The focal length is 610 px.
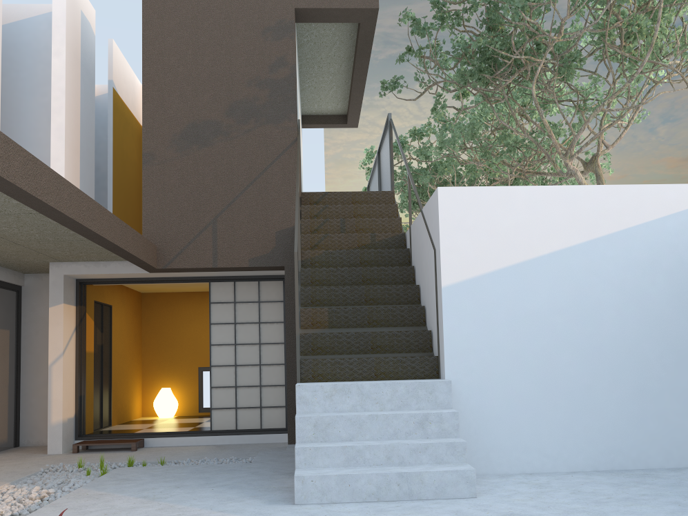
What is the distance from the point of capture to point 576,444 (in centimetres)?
458

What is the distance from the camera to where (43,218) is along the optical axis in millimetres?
5043

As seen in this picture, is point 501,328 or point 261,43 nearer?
point 501,328

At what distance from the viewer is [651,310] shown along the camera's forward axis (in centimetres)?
479

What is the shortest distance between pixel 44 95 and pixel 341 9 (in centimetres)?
406

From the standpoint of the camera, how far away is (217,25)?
7315mm

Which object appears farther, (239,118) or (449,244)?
(239,118)

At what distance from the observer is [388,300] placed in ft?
18.5

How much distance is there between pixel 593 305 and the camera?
188 inches

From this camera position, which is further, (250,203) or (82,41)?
(82,41)

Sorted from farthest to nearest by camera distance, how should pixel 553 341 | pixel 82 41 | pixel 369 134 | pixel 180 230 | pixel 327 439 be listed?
pixel 369 134, pixel 82 41, pixel 180 230, pixel 553 341, pixel 327 439

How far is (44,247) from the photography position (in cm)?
624

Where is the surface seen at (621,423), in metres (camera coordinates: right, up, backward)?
(2.15, -1.28, -4.62)

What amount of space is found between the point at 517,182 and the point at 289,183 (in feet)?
26.6

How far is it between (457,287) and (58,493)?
11.3 feet

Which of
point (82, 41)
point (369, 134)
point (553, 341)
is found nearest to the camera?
point (553, 341)

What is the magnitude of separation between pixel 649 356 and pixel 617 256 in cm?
82

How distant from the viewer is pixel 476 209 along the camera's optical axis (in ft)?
16.0

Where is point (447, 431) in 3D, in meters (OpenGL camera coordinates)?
(0.73, -1.22, -4.20)

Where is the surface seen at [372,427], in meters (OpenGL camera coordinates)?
(0.20, -1.19, -4.18)

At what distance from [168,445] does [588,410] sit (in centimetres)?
482

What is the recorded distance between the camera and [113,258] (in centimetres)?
691

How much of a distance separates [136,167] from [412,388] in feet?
24.3
